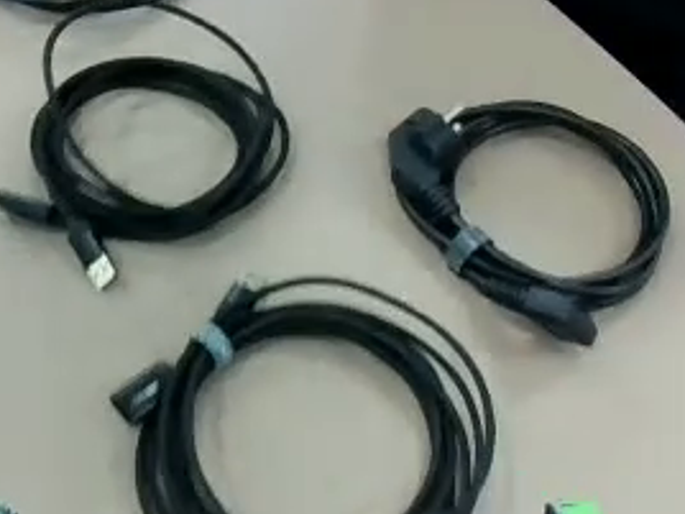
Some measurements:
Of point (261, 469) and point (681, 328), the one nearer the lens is point (261, 469).
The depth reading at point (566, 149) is 0.55 metres.
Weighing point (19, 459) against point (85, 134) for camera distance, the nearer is point (19, 459).
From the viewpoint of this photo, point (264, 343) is 0.44 metres away.
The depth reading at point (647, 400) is 0.46 metres.
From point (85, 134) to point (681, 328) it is 0.35 metres.
